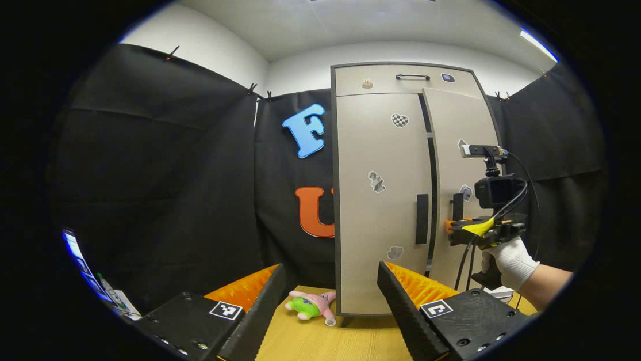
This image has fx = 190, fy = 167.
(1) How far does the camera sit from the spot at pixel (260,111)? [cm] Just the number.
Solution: 105.0
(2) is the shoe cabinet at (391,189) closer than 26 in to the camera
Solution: Yes
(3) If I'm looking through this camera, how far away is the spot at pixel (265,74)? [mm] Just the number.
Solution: 1525
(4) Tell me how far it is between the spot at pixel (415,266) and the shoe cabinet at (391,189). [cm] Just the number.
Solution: 27.2
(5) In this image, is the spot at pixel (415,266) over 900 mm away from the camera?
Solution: No
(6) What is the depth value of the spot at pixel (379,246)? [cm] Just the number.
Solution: 45.2
